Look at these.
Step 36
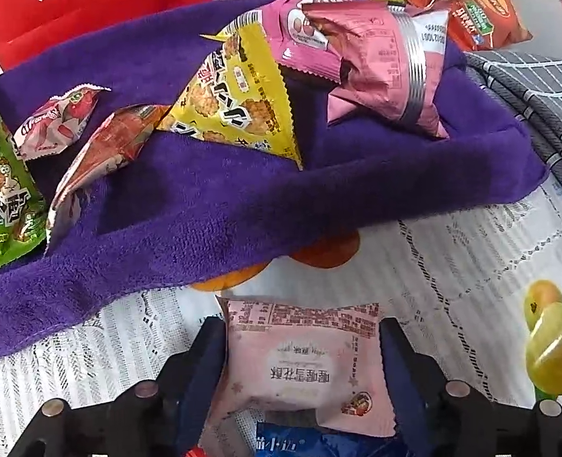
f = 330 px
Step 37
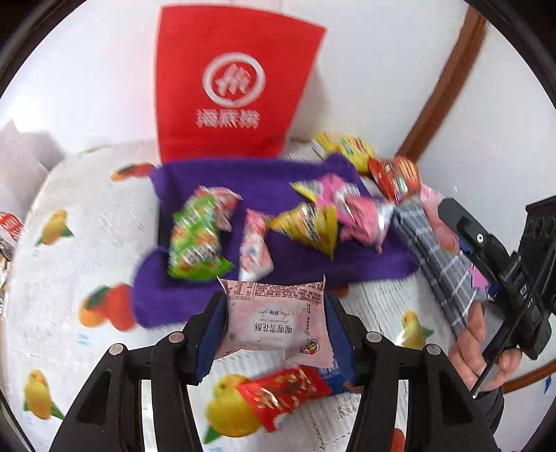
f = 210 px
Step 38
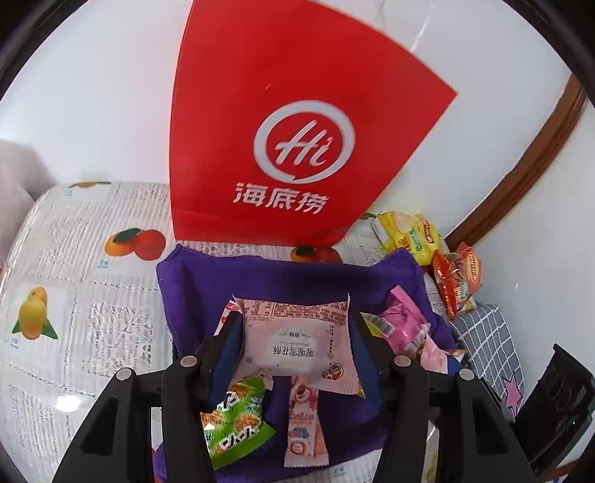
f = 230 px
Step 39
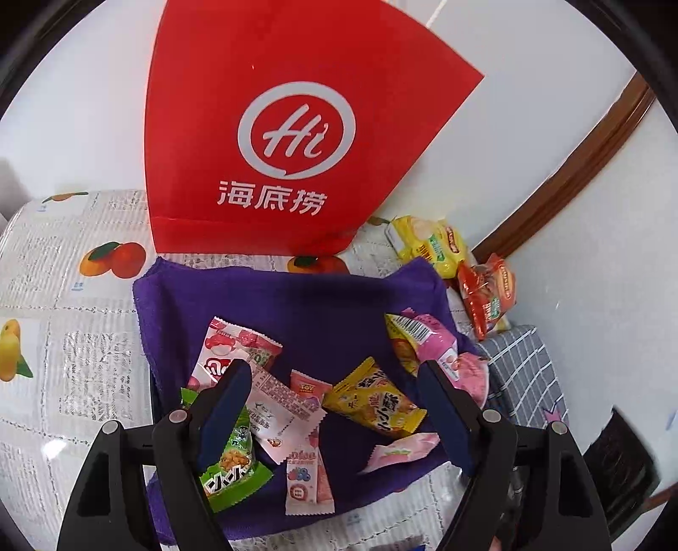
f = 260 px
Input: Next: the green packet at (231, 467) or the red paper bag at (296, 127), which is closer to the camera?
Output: The green packet.
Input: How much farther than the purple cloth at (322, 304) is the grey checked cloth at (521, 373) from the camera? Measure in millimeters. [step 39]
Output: 80 millimeters.
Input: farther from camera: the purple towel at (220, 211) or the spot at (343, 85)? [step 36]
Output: The spot at (343, 85).
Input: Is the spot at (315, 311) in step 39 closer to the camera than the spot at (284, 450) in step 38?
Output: No.
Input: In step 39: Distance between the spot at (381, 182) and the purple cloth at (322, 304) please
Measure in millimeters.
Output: 134 millimeters.
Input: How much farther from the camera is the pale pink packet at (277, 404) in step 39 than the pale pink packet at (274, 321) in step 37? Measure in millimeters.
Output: 68 millimeters.
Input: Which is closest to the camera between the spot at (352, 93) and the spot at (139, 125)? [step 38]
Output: The spot at (352, 93).
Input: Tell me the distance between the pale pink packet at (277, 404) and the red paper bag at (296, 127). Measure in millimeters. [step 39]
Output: 193 millimeters.
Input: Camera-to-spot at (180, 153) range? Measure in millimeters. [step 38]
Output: 166 millimeters.
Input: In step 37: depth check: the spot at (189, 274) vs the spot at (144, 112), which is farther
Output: The spot at (144, 112).
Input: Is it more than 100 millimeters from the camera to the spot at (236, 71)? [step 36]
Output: Yes.
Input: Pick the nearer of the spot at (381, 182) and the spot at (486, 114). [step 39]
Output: The spot at (381, 182).
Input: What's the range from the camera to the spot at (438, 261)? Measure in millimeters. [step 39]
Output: 352 millimeters.
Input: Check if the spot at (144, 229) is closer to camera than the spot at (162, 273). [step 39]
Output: No.
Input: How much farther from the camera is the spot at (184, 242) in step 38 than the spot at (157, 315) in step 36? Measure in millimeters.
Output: 131 millimeters.
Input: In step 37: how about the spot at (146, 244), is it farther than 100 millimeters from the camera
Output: Yes.
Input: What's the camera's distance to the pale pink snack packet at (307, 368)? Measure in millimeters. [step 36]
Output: 103 millimeters.
